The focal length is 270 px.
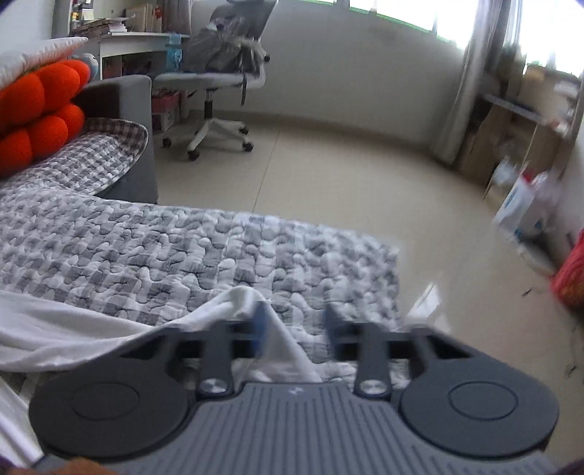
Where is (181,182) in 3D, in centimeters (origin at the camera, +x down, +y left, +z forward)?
(-27.9, 51.2, 115.0)

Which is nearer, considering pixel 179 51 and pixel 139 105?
pixel 139 105

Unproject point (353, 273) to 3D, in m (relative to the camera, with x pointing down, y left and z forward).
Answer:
(0.028, -0.057, 0.254)

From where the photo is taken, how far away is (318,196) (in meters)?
1.195

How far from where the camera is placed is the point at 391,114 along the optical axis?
1.882 m

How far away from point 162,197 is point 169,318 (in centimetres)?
100.3

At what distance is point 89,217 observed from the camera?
0.842ft

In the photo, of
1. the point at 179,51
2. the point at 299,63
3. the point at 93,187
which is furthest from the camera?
the point at 299,63

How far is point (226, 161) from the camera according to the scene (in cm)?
135.9

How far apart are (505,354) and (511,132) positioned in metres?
1.708

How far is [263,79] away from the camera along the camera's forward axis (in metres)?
1.349

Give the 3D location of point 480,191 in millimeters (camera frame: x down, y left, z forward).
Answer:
(-370, -1344, 1595)

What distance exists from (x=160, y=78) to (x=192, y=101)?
0.732m

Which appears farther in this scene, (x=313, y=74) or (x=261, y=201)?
(x=313, y=74)

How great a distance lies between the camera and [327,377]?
0.160 metres

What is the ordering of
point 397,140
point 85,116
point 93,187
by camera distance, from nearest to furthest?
point 93,187
point 85,116
point 397,140

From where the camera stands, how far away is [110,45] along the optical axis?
0.786 m

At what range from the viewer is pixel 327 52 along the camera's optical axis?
163.1 centimetres

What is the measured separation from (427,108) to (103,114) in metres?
2.156

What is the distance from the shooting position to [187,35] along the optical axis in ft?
4.580

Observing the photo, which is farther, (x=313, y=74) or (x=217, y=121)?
(x=313, y=74)

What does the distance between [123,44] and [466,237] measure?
1.931m

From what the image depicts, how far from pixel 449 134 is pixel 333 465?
2.216 metres
